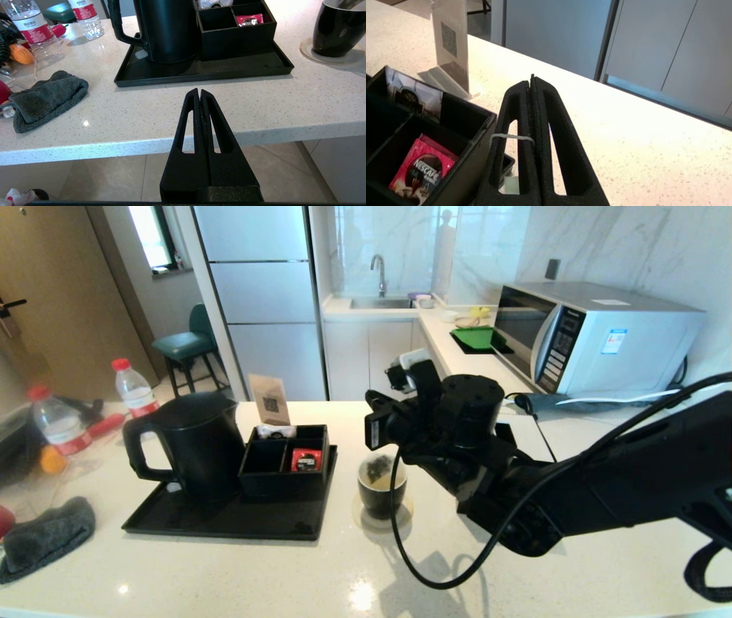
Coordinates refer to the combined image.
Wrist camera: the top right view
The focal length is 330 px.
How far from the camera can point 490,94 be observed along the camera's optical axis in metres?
0.495

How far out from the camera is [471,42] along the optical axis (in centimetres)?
61.1

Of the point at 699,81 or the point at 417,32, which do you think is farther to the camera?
the point at 699,81

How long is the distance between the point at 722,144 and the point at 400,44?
54.3 cm

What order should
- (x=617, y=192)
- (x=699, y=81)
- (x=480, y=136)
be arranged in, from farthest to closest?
(x=699, y=81)
(x=617, y=192)
(x=480, y=136)

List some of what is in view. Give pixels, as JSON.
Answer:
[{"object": "thin white string", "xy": [512, 136]}]

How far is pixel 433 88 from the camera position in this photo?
0.341 meters

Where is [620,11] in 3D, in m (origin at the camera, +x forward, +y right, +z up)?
(1.530, 0.314, 0.411)

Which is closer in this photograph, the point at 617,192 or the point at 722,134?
the point at 617,192

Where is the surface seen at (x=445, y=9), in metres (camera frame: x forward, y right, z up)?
(0.437, -0.143, 0.129)

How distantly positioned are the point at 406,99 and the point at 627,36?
52.77 inches

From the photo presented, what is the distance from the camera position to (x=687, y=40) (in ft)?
4.757

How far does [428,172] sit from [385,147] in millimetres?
49

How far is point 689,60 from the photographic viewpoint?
148.3 centimetres

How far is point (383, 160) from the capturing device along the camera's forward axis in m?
0.307

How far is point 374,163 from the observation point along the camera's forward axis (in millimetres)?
299

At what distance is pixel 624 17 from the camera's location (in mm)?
1530

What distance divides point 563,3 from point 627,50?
14.66 inches
